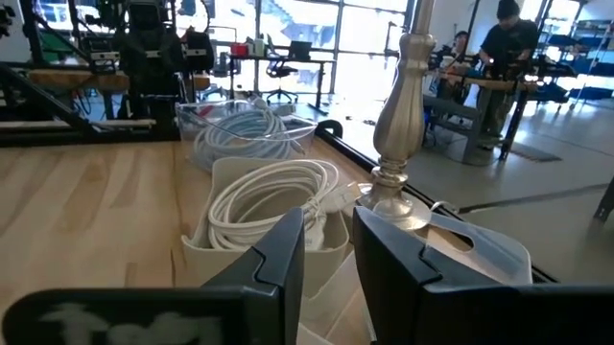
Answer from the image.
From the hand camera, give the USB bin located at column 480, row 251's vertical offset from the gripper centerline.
0.124 m down
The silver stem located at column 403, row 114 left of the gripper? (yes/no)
no
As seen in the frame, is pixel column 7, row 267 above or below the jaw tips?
below
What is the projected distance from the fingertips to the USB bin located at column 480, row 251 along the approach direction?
0.159 m
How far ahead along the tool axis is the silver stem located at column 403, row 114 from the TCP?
0.268 m
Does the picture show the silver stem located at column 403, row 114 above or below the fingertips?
above
